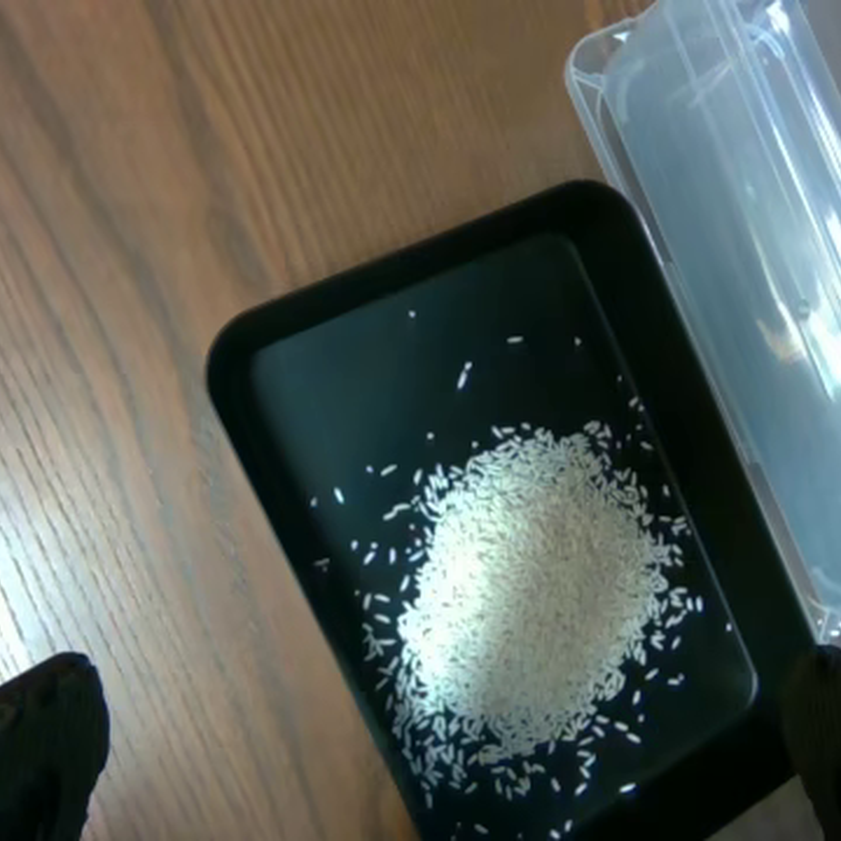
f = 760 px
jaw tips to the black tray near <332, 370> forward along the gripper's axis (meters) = 0.218
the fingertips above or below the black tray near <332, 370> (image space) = below
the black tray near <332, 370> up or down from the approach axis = down
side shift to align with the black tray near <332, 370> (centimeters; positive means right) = -4.4
